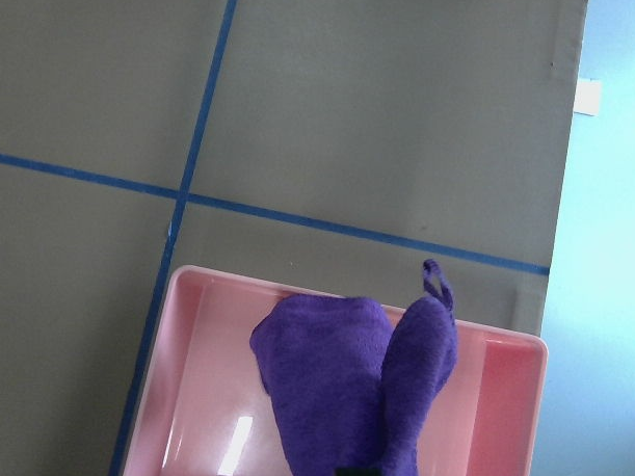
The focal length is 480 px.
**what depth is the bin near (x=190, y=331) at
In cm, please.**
47.7 cm

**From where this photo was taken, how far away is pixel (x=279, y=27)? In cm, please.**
52.6 cm

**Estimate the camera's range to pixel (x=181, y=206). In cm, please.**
49.9 cm

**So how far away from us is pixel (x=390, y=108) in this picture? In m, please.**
0.524 m

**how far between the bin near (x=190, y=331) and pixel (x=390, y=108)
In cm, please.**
31.4 cm

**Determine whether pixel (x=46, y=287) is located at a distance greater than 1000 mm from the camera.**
nope

